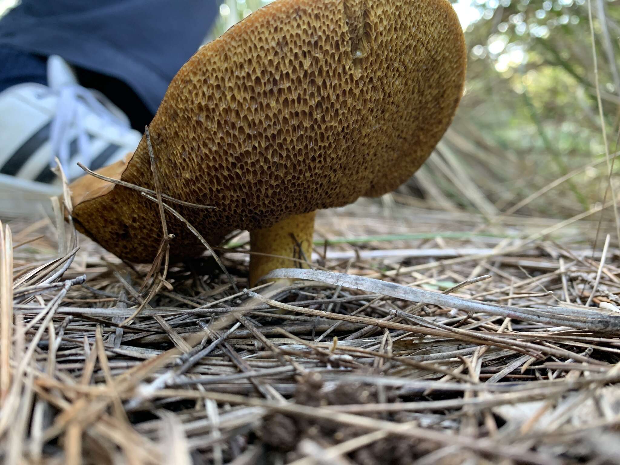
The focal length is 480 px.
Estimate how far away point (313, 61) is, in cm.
18.6
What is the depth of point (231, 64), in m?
0.181
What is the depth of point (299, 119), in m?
0.194
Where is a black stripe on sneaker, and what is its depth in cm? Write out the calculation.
Position in the image: (47, 170)
Edge pixels: (40, 182), (91, 136)
Span in the image = √((91 − 40)² + (182 − 136)²) = 69 px
Real span ≈ 5.5 cm
Distance = focal length × real span ÷ span in the image = 480 × 5.5 ÷ 69 = 38.3 cm
